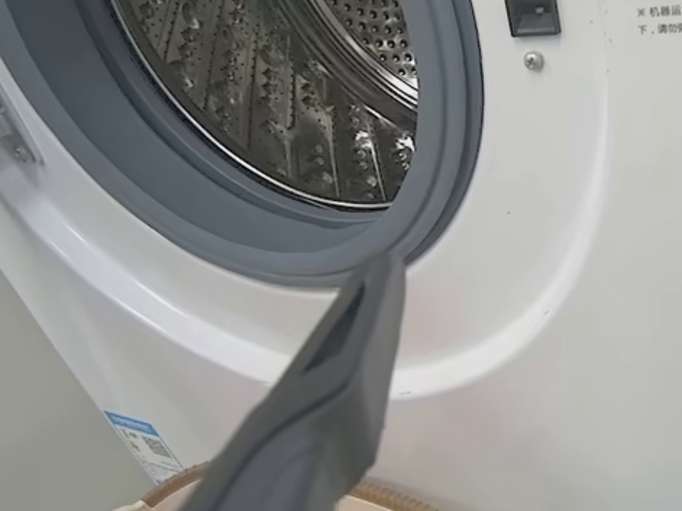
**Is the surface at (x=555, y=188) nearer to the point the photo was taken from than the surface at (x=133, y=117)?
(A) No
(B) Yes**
B

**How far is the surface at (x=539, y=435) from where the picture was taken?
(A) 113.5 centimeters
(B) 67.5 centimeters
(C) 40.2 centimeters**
C

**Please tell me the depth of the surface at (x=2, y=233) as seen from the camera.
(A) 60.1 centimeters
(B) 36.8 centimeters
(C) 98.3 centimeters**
A

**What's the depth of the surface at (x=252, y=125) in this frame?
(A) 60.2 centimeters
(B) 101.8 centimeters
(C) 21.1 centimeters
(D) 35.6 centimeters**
A

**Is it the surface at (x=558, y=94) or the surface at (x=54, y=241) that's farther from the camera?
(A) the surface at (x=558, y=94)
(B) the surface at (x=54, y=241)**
B

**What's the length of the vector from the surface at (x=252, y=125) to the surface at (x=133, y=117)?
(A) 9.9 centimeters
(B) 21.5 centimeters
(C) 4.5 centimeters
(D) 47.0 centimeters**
A

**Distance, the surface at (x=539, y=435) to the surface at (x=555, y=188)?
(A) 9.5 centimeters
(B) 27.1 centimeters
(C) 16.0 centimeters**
C

